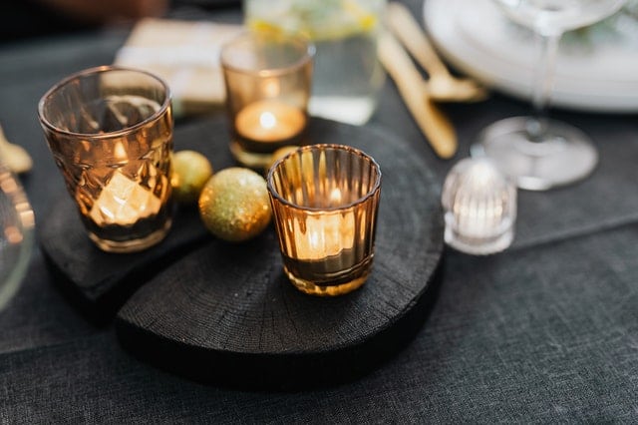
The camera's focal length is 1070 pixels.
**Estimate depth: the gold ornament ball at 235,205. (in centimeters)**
63.4 cm

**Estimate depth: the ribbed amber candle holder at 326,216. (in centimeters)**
58.3 cm

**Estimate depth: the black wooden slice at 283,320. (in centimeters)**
60.6 cm

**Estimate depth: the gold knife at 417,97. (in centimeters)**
83.3 cm

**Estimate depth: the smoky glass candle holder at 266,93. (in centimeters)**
70.6 cm

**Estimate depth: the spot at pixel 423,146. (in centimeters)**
79.0 cm

